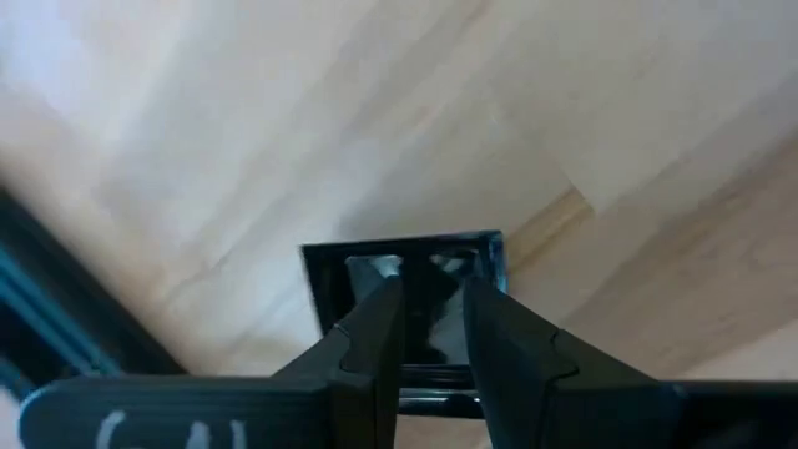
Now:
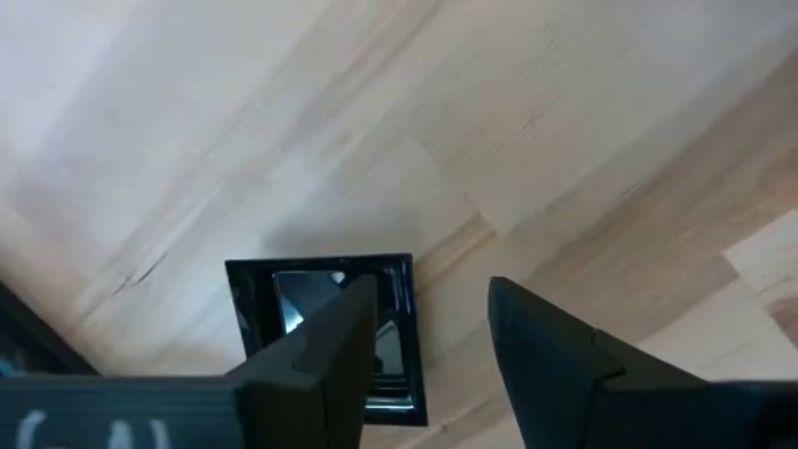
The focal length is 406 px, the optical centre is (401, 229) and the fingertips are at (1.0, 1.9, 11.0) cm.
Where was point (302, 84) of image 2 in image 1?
[373, 58]
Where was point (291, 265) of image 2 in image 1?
[365, 248]
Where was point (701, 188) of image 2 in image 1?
out of view
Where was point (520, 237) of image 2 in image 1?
[623, 211]
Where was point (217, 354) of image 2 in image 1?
[291, 344]
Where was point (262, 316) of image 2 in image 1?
[340, 301]
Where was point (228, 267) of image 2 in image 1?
[303, 252]
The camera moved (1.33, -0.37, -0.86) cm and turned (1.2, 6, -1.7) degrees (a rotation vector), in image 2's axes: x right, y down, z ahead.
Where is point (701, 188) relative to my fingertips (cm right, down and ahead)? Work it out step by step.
Match in image 1: out of view, so can't triangulate
Depth by eye ≈ 12.0 cm
Right of the camera = (x − centre x) × depth / focal length = (701 − 401) × 12.0 / 406 = 8.9 cm
Down from the camera = (y − centre y) × depth / focal length = (188 − 229) × 12.0 / 406 = -1.2 cm
From the fingertips = (right, down, depth) − fingertips = (8.9, -1.2, 12.0) − (1.0, 1.9, 11.0) = (7.9, -3.1, 1.0) cm
Between the fingers? no
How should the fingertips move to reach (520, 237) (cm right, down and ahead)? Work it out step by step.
Match in image 1: (623, 211)
Lens distortion: small
Corrected for the turn = (623, 211) rotated by (-1.2, -6, 1.7) degrees = (571, 226)
Parallax in x = 571 − 520 = 51 px
Pixels from centre = 571 − 401 = 170 px
Depth = (focal length × move right − pixels from centre × move ahead) / parallax = (406 × 1.33 − 170 × (-0.86)) / 51 = (539.98 − (-146.2)) / 51 = 686.18 / 51 = 13.5 cm
Right of the camera = (x − centre x) × depth / focal length = (520 − 401) × 13.5 / 406 = 4.0 cm
Down from the camera = (y − centre y) × depth / focal length = (237 − 229) × 13.5 / 406 = 0.3 cm
From the fingertips = (right, down, depth) − fingertips = (4.0, 0.3, 13.5) − (1.0, 1.9, 11.0) = (3.0, -1.6, 2.5) cm
Between the fingers? no
